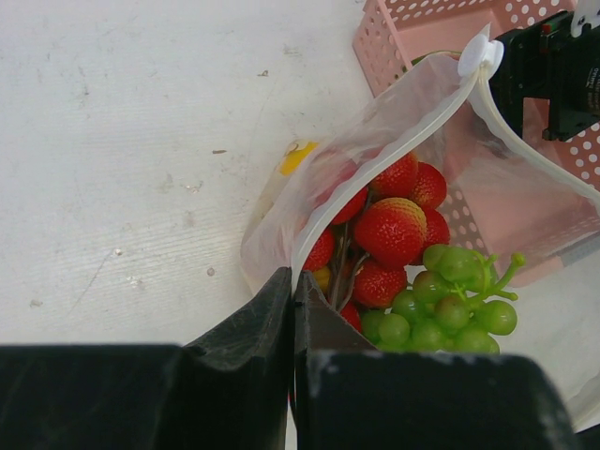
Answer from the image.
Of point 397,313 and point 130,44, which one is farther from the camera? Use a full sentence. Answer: Comparing how far point 130,44 and point 397,313 are from the camera, the farther is point 130,44.
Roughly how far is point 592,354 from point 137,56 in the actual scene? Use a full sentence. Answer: The real-world distance between point 592,354 and point 137,56 is approximately 552 mm.
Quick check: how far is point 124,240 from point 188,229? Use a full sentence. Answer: The distance separating point 124,240 and point 188,229 is roughly 53 mm.
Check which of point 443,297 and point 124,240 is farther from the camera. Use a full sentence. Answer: Of point 443,297 and point 124,240, the more remote from the camera is point 124,240.
